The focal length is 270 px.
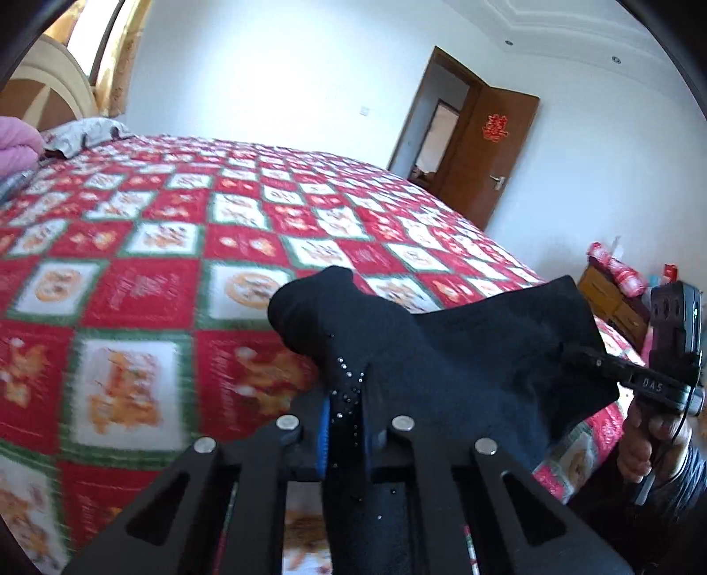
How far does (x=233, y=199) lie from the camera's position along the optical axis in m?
0.400

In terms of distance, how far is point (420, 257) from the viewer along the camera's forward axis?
42.1 cm

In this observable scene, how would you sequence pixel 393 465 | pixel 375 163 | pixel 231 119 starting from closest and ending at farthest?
pixel 393 465 → pixel 231 119 → pixel 375 163

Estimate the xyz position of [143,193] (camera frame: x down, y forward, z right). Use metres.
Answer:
(-0.176, 0.323, -0.328)

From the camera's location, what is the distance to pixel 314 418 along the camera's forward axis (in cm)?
8.0

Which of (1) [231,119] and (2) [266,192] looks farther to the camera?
(1) [231,119]

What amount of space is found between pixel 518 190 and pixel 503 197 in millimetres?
187

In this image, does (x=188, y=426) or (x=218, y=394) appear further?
(x=218, y=394)

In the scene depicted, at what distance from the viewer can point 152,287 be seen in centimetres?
17.9

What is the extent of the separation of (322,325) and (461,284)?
0.316m

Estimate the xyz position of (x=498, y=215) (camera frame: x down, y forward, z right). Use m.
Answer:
(-0.863, 2.282, 1.524)

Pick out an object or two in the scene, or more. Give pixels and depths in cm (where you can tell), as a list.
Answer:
- bed (177, 248): 23.2 cm
- black pants (442, 354)

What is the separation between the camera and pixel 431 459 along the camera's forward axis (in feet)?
0.205

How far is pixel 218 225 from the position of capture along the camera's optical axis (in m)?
0.304

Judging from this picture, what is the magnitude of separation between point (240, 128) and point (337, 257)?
2093 millimetres

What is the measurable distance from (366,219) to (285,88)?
1.999 metres

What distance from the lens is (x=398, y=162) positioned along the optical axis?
4.001m

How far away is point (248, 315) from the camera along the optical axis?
19.9 centimetres
